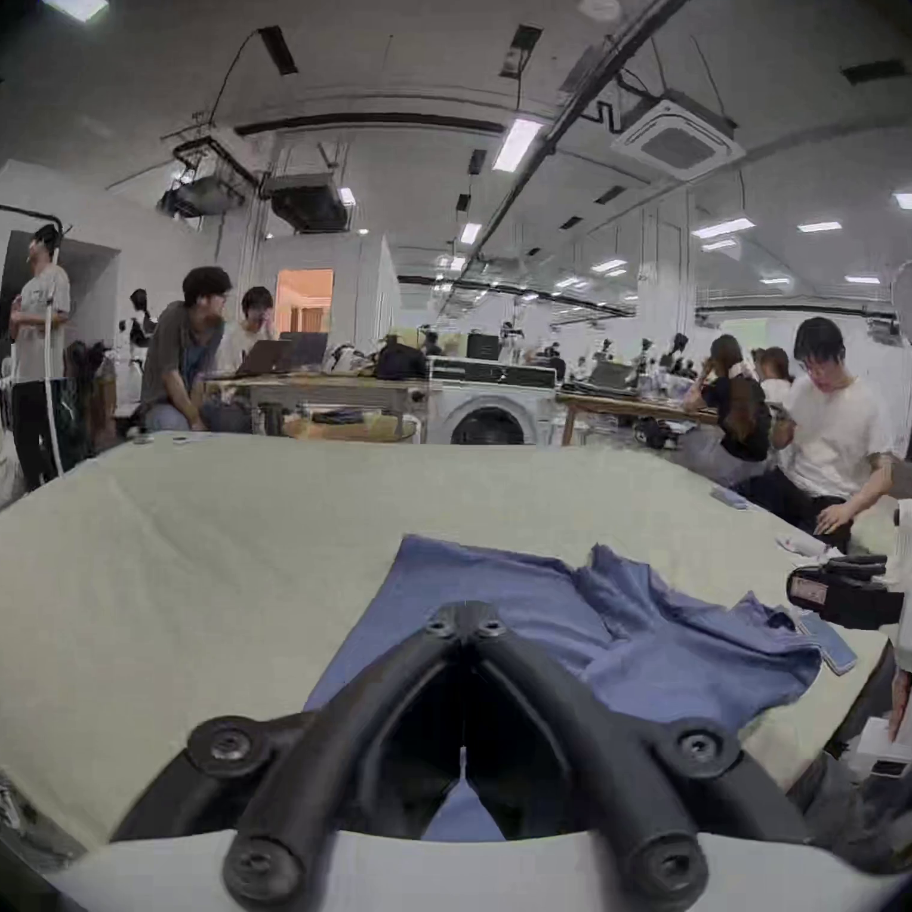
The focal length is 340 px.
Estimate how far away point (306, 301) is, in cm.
544.9
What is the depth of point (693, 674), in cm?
26.5
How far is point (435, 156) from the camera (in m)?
5.210
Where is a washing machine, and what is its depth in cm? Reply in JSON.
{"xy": [481, 401], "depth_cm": 148.3}
